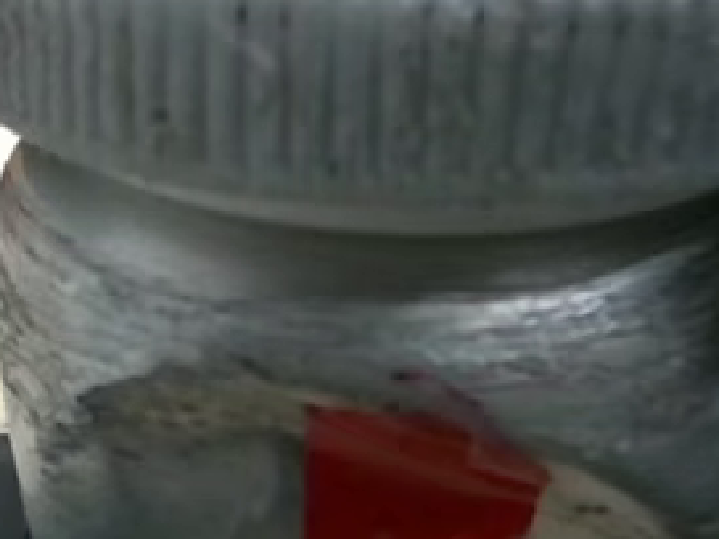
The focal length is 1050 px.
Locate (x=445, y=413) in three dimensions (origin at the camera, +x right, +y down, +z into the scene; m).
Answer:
(0.004, 0.007, 0.054)

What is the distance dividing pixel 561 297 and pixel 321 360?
0.013 metres

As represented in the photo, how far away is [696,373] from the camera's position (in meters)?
0.058

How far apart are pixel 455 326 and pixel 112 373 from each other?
1.8 centimetres

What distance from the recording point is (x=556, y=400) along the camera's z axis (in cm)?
5.5

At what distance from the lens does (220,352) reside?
0.054 metres

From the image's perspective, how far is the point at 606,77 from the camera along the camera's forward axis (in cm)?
5.1

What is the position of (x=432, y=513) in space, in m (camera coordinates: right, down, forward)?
(0.004, 0.013, 0.055)

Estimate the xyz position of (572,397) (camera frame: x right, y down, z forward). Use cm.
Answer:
(1.1, 0.7, 5.5)

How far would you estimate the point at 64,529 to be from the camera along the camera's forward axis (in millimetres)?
61

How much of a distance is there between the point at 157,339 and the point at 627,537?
0.090ft

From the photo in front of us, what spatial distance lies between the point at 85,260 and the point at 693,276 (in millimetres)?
32

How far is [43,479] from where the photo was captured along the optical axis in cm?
6.1

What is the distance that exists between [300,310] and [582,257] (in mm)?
14

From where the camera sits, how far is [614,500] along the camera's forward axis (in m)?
0.057

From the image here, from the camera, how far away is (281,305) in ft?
0.174

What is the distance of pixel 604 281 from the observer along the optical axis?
0.055 metres
